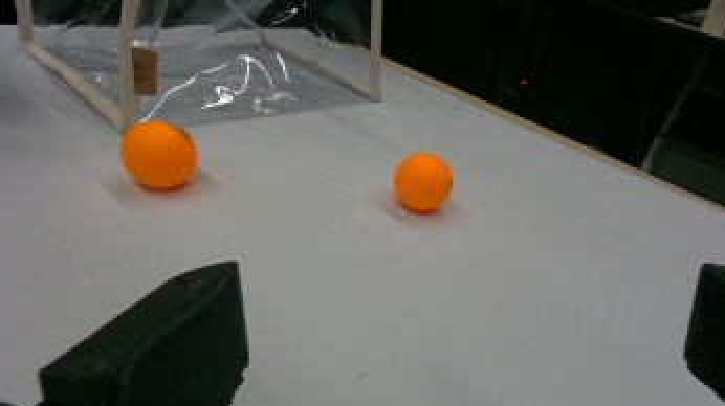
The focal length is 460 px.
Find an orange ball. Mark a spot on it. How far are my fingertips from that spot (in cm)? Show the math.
Where the fingertips would meet: pixel (462, 277), depth: about 11.2 cm
Orange ball: pixel (158, 143), depth: about 25.8 cm
Ahead = object depth - fingertip depth = 25.8 - 11.2 = 14.6 cm
Right of the fingertips: about -16.2 cm
Down from the fingertips: about -6.8 cm
Straight-line distance = sqrt(ahead^2 + right^2 + down^2) = sqrt(14.6^2 + (-16.2)^2 + (-6.8)^2) = 22.8 cm
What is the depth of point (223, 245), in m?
0.247
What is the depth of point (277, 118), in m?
0.401
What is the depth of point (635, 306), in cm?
27.8
